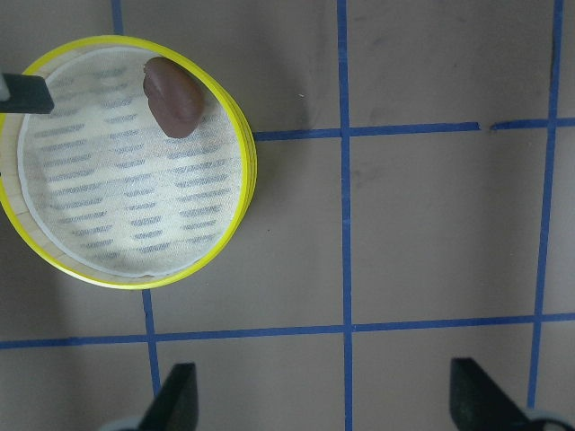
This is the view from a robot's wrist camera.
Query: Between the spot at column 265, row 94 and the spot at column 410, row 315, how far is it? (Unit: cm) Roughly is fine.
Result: 32 centimeters
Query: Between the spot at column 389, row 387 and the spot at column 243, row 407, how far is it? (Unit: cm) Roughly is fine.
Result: 19 centimeters
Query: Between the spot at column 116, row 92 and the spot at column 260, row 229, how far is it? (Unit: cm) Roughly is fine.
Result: 21 centimeters
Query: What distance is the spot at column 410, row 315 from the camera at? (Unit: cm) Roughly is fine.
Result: 51 centimeters
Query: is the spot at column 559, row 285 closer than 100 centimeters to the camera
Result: Yes
